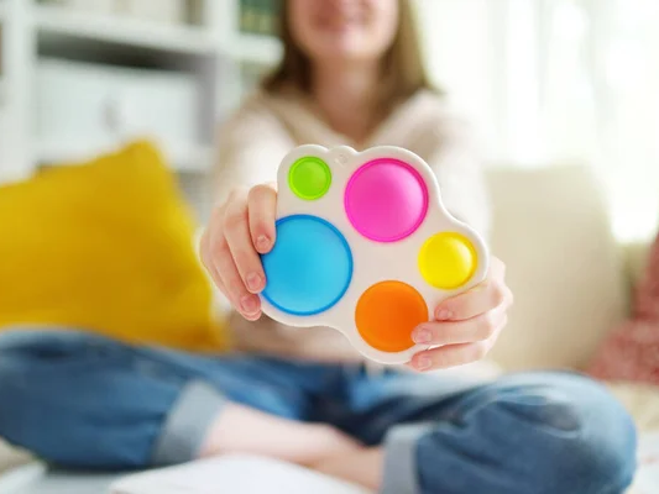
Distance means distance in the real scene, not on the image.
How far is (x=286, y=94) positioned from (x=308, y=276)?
626mm

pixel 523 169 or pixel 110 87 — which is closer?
pixel 523 169

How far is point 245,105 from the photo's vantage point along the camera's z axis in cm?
104

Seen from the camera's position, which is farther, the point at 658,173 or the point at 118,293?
the point at 658,173

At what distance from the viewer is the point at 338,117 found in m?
1.05

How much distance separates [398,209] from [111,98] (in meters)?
1.16

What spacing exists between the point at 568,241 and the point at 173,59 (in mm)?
1013

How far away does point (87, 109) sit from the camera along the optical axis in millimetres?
1480

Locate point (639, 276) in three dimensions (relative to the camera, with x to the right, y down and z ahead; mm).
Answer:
(463, 43, 1092)

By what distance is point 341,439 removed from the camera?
0.79 meters

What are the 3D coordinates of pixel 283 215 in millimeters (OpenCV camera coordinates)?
(-31, -21, 501)

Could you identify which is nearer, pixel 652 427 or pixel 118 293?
pixel 652 427

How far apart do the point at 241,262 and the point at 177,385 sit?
0.93ft

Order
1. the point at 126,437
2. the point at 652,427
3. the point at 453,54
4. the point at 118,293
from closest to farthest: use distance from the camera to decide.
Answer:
the point at 126,437 → the point at 652,427 → the point at 118,293 → the point at 453,54

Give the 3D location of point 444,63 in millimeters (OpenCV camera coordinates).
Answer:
(277, -442, 1768)

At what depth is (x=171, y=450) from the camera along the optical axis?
71cm

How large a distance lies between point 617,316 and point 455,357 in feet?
2.19

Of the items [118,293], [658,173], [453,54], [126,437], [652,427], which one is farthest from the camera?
[453,54]

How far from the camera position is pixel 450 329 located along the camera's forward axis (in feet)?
1.56

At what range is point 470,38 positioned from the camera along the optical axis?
174cm

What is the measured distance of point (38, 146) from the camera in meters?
1.44

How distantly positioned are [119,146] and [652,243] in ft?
3.33

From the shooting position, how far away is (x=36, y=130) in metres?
1.45
